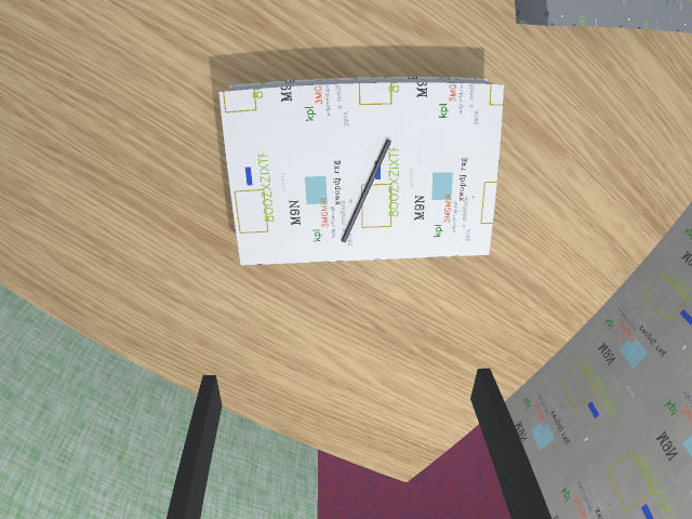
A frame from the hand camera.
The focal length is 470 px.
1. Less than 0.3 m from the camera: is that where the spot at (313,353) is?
No.
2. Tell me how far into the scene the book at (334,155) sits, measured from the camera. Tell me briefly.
0.308 m, roughly.
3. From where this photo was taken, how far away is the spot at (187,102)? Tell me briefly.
I'd estimate 0.319 m.
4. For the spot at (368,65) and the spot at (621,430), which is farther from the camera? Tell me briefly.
The spot at (621,430) is deeper.
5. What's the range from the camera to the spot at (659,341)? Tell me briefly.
I'd estimate 0.563 m.
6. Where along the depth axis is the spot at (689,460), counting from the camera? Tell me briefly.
0.431 m or so.
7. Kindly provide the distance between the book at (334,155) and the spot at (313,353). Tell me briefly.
About 0.200 m apart.
